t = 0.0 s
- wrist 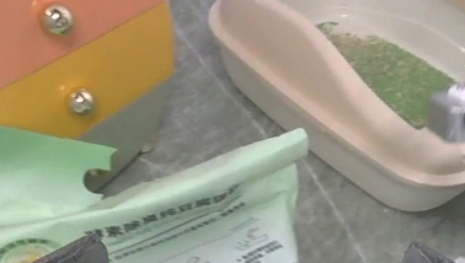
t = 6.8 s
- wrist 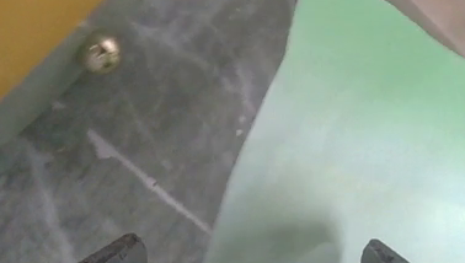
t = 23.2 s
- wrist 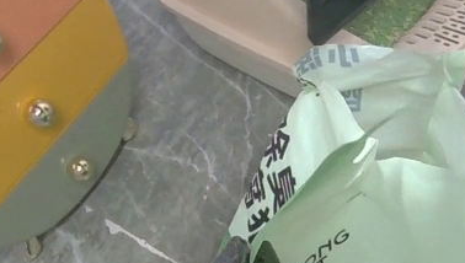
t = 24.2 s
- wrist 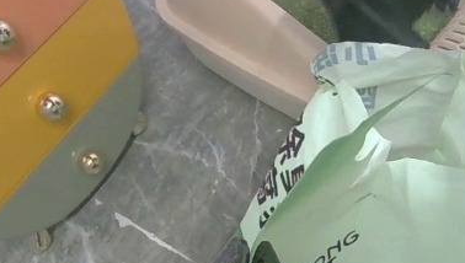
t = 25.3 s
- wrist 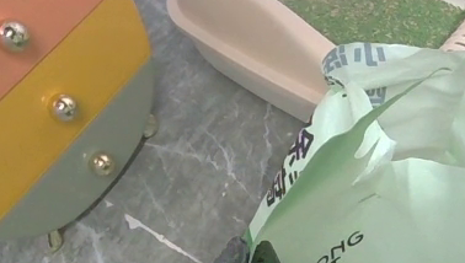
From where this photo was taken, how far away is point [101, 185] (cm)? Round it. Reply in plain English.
Its depth is about 52 cm.
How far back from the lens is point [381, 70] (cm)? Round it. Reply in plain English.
Looks like 21 cm.
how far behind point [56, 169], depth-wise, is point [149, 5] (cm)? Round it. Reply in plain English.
Estimated 26 cm.
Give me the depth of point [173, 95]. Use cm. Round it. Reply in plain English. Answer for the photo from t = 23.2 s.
61 cm from the camera.
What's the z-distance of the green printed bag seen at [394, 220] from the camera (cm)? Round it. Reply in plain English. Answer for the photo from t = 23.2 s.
Around 18 cm.
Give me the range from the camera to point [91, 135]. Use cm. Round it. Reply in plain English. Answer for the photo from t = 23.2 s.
50 cm, roughly.
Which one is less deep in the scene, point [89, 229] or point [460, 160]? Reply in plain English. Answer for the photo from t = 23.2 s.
point [460, 160]
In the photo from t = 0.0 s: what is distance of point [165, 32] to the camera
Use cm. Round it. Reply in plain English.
About 49 cm.
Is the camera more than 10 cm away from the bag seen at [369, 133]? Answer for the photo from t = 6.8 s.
yes
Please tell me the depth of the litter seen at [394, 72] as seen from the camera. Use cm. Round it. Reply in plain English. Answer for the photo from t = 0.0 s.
68 cm from the camera.
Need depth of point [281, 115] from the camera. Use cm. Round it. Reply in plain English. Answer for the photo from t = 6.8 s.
It's about 16 cm away.
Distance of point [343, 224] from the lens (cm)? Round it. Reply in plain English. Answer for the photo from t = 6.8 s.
I'd say 16 cm.
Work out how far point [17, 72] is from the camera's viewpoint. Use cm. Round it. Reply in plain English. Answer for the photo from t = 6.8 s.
The depth is 22 cm.
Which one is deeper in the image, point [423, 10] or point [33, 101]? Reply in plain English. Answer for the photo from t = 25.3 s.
Looks like point [423, 10].
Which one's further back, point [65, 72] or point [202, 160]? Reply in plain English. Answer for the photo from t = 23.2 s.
The more distant is point [202, 160].
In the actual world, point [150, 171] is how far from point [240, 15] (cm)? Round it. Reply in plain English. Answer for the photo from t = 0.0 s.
About 18 cm, straight-line.
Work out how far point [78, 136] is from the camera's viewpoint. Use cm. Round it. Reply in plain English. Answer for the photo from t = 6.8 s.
It's 33 cm away.
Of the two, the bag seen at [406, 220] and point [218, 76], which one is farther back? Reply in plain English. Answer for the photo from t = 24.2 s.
I'd go with point [218, 76].
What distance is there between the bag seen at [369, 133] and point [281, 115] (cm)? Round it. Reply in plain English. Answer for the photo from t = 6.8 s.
Around 3 cm, point to point.
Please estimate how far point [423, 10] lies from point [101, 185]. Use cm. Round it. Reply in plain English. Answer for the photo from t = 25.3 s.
approx 41 cm
